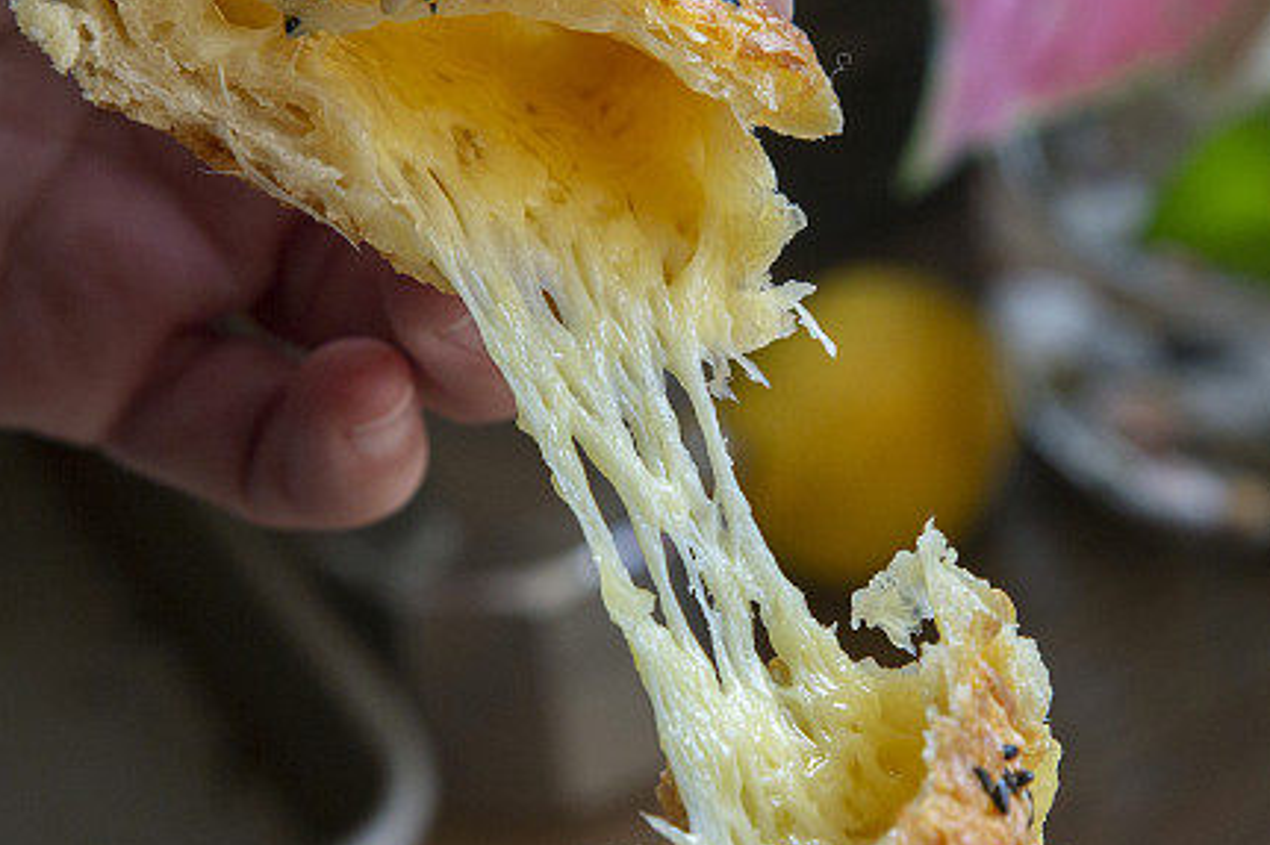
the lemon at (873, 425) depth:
64.9 cm
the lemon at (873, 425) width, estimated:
6.0 cm
